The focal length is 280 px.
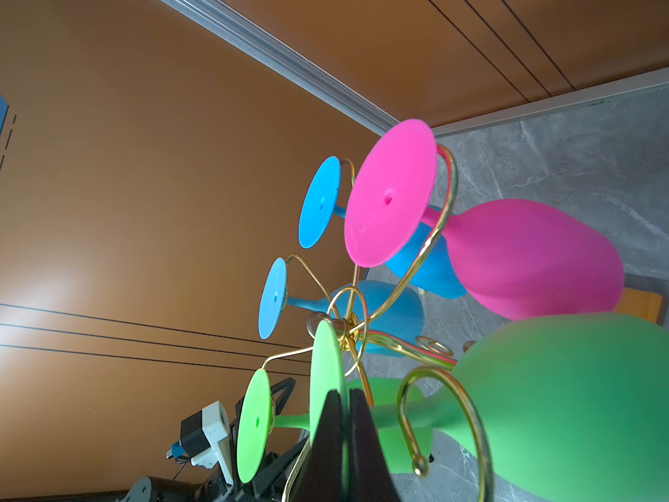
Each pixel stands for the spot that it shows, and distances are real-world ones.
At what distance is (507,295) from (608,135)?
36.0cm

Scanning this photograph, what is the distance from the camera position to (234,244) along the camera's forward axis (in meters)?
0.682

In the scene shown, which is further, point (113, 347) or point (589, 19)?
point (113, 347)

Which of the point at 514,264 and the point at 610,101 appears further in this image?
the point at 610,101

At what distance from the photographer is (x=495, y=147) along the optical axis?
50.3 cm

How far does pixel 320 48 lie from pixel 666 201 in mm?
599

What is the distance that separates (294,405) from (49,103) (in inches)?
32.80

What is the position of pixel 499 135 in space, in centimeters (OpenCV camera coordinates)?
(30.5, -20.0, 50.3)

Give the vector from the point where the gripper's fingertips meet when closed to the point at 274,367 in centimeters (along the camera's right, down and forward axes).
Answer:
(-16.6, 24.9, 68.7)

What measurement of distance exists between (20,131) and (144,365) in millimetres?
476

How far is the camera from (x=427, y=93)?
0.588 m

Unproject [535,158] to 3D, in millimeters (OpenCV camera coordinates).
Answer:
(321, -138, 432)

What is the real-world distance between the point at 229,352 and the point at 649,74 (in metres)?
0.892

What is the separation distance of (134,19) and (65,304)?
53.3cm

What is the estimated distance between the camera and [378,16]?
1.454 ft

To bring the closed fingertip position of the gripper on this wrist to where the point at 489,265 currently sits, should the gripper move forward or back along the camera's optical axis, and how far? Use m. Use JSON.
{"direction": "forward", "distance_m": 0.068}

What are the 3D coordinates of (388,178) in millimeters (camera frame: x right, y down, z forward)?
(30, -38, 155)

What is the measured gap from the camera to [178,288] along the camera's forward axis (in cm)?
65.3

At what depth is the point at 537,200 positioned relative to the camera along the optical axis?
41.4cm

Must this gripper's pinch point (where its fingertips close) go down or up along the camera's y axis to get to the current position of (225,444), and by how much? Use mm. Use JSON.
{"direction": "down", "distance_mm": 171}

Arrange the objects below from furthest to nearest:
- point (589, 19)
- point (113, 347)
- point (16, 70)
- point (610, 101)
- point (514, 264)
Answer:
point (113, 347)
point (16, 70)
point (610, 101)
point (589, 19)
point (514, 264)

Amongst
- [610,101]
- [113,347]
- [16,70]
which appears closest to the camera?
[610,101]

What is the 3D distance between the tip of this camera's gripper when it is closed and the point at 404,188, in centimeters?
9.4

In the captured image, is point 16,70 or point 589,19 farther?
point 16,70

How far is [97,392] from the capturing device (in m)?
0.631

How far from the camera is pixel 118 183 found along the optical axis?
57.5 cm

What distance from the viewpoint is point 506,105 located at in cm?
52.4
